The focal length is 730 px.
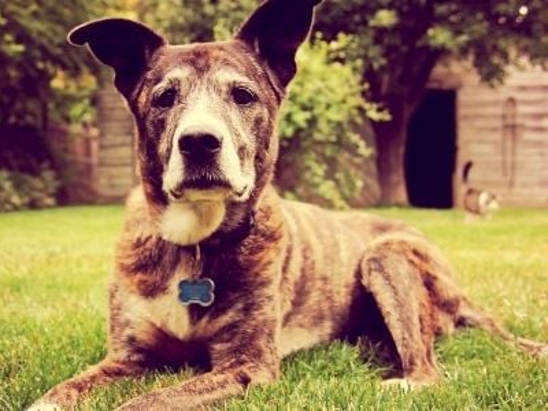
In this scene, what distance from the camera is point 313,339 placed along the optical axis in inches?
133

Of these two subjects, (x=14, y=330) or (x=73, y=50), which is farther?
(x=73, y=50)

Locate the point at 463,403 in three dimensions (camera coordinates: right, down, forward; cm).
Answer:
(64, 67, 248)

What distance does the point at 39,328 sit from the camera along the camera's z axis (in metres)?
3.47

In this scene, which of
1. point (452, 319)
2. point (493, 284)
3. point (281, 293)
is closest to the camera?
point (281, 293)

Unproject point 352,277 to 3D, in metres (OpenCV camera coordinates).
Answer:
(0.38, 0.35, 3.57)

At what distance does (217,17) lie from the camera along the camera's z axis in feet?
40.0

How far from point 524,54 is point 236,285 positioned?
12.3 m

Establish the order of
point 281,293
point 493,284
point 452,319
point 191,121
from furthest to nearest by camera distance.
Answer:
point 493,284
point 452,319
point 281,293
point 191,121

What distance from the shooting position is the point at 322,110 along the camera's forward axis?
32.5 feet

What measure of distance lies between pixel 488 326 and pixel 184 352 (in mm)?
1711

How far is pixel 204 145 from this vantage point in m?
2.52

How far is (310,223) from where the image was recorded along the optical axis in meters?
3.68

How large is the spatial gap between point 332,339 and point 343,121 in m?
7.15

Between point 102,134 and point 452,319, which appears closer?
point 452,319

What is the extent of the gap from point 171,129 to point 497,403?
1512 millimetres

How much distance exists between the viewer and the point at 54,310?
4014 mm

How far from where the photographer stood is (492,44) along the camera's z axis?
13154mm

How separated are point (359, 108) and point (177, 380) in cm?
1129

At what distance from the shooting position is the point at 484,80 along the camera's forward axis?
45.6ft

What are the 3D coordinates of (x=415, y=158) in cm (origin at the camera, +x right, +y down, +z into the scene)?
(383, -128, 1980)

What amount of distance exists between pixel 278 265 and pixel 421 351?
71 centimetres

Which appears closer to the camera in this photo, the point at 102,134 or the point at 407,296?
the point at 407,296
